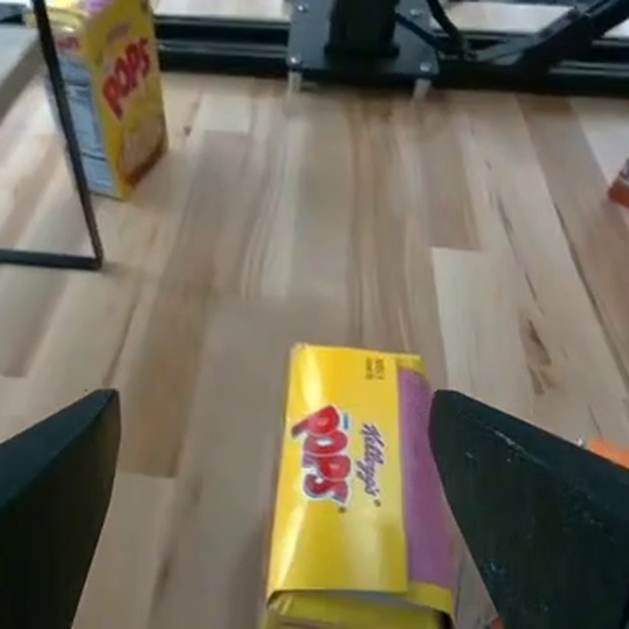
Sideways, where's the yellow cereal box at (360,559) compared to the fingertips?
Right by 0.7 in
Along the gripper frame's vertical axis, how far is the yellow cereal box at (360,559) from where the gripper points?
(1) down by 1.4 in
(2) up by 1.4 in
1
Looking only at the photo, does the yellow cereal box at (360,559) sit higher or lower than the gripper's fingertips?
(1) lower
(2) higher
1
